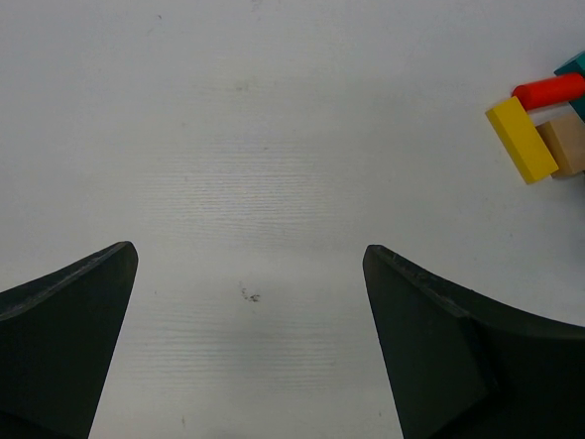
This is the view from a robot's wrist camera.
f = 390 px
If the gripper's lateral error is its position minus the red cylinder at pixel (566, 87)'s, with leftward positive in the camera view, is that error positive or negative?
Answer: positive
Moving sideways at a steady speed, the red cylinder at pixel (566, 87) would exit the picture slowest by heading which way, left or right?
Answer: left
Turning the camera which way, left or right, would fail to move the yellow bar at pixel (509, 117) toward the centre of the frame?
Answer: left
